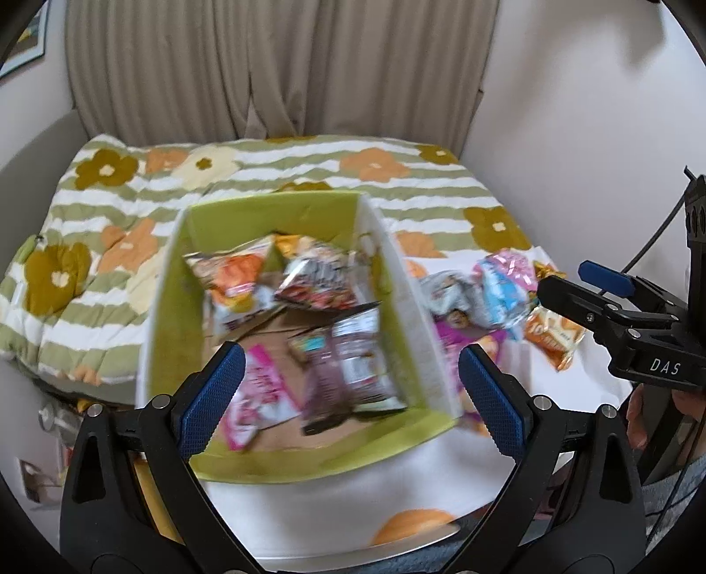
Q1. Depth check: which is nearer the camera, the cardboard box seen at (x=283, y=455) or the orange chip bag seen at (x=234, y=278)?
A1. The cardboard box.

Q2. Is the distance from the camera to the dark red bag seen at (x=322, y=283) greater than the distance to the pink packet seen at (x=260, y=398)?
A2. Yes.

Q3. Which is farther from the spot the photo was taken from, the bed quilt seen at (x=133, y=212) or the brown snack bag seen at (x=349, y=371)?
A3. The bed quilt.

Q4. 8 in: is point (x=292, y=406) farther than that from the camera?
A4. Yes.

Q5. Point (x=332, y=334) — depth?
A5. 28.1 cm.

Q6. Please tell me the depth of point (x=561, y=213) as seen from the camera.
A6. 83.4 cm.

